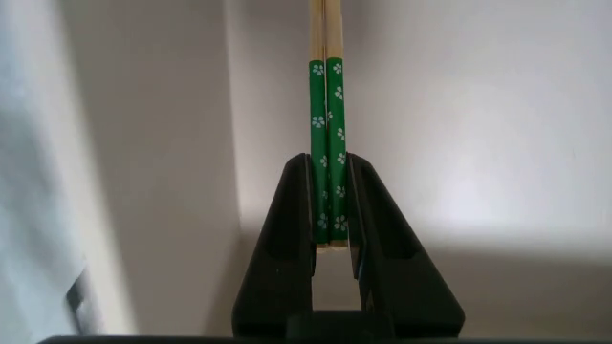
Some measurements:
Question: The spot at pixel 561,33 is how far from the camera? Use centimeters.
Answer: 21.2 cm

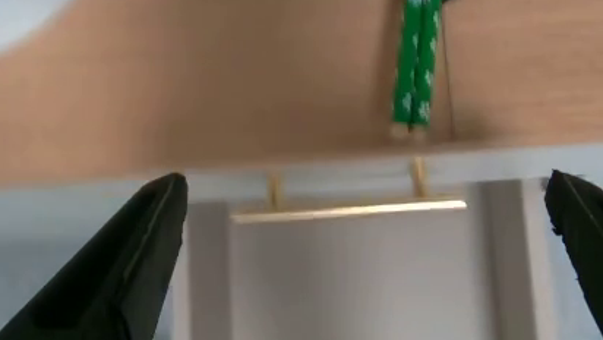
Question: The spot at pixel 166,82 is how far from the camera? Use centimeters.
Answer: 23.0 cm

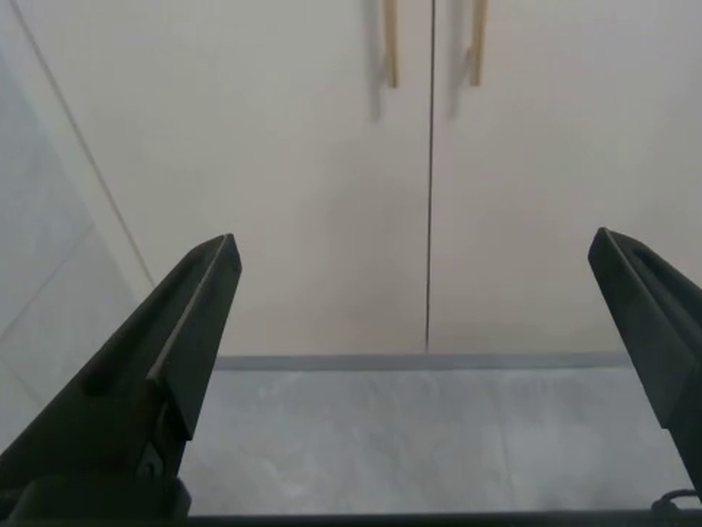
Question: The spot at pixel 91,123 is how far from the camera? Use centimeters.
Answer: 55.0 cm

